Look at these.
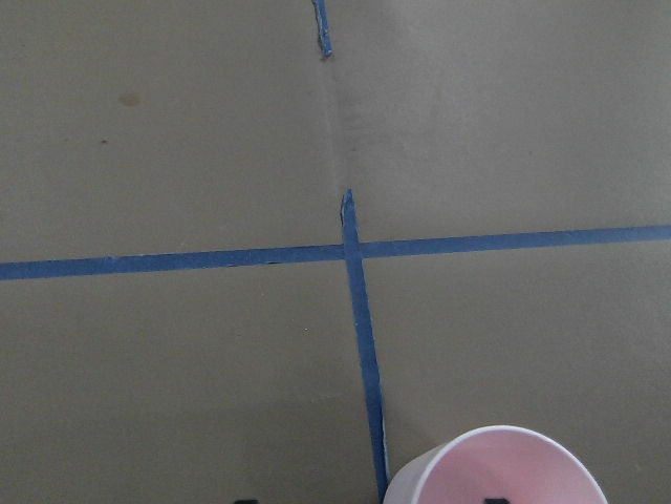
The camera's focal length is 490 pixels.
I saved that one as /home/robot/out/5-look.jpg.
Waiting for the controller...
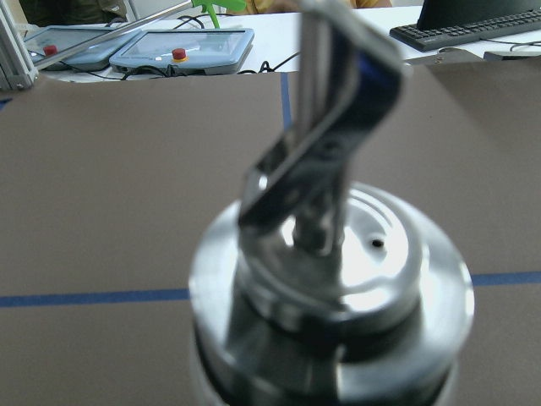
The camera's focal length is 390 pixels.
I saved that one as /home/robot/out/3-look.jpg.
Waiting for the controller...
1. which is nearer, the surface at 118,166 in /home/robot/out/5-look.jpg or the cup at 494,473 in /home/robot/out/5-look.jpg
cup at 494,473 in /home/robot/out/5-look.jpg
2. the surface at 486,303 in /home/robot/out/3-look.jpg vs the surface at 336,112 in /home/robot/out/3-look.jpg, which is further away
surface at 486,303 in /home/robot/out/3-look.jpg
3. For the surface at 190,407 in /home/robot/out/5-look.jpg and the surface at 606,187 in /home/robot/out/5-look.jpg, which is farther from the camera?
surface at 606,187 in /home/robot/out/5-look.jpg
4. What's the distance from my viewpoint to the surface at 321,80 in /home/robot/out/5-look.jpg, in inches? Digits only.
13.1
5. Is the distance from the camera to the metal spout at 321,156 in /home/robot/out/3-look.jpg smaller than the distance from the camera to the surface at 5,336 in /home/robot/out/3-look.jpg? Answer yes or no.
Yes
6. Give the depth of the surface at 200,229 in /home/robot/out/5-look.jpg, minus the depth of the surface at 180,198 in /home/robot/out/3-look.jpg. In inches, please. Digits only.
-3.8
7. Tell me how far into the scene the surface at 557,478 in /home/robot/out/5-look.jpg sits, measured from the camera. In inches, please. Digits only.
8.9
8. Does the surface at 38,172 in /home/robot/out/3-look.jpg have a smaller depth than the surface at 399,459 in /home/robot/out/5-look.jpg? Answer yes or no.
No
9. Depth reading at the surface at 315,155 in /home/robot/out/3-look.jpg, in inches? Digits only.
4.4
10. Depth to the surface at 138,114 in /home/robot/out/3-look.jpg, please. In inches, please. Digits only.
20.1
